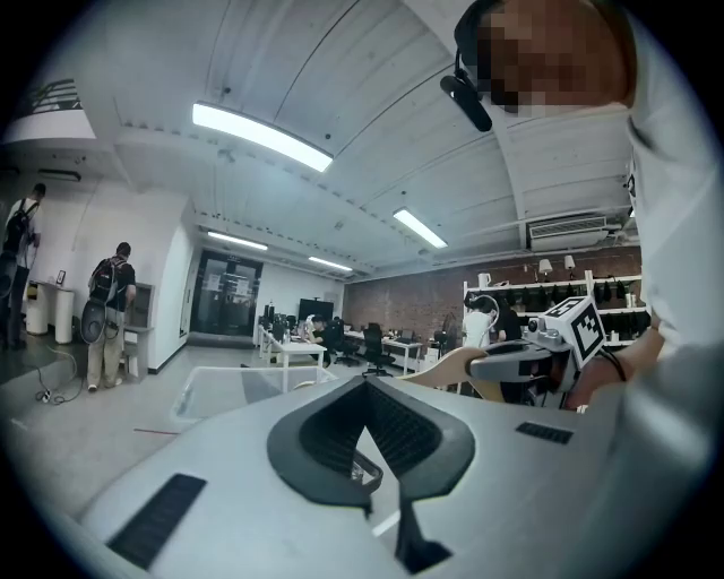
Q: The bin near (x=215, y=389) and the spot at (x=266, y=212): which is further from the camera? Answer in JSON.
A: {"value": "spot at (x=266, y=212)"}
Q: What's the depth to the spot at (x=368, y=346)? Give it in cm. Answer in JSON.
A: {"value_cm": 362.2}
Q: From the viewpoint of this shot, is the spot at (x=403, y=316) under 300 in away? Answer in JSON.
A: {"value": true}
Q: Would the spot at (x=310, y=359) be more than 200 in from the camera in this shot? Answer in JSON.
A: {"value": false}
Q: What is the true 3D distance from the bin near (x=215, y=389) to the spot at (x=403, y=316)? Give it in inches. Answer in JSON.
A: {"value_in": 165.4}
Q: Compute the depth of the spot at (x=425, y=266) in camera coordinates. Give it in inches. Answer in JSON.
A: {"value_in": 161.2}
